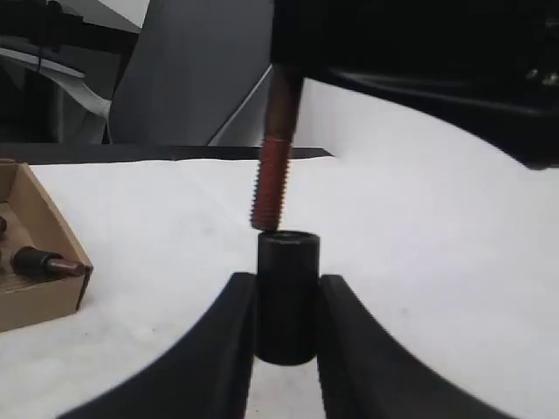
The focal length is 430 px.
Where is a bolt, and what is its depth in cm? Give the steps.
Location: (272, 175)
Edges: (263, 229), (288, 73)
Size in the image = √((288 − 263)² + (229 − 73)²) = 158 px
Real size ≈ 4.2 cm
Distance = focal length × real size ÷ size in the image = 430 × 4.2 ÷ 158 = 11.4 cm
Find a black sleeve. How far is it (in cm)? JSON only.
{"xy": [288, 263], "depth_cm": 10.7}
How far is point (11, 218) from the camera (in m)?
0.367
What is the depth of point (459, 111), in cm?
10.2
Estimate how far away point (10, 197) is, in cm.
37.9
